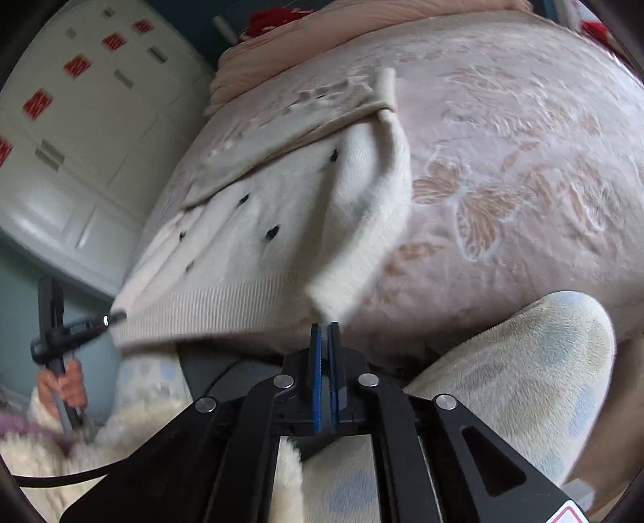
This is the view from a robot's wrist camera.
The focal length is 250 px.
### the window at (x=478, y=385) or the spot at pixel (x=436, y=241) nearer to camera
not visible

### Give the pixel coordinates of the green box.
no green box in view

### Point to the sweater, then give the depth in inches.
(x=262, y=241), 11.8 inches

